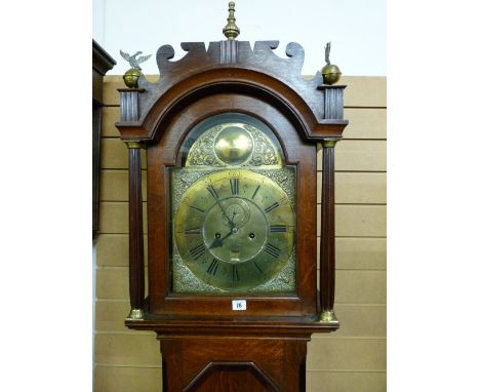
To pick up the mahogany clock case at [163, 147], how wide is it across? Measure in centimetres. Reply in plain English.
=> The mahogany clock case at [163, 147] is approximately 48.7 centimetres in width.
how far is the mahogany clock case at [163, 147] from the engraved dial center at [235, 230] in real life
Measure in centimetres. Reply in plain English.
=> The 3D distance between the engraved dial center at [235, 230] and the mahogany clock case at [163, 147] comes to 27.0 centimetres.
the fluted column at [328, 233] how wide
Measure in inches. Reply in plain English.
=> The estimated width of the fluted column at [328, 233] is 1.3 inches.
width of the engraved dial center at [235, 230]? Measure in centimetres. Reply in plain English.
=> The width across the engraved dial center at [235, 230] works out to 16.0 centimetres.
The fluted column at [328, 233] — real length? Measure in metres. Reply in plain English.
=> The span of the fluted column at [328, 233] along its longest direction is 0.435 metres.
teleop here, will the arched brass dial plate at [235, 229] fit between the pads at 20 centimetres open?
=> Nope.
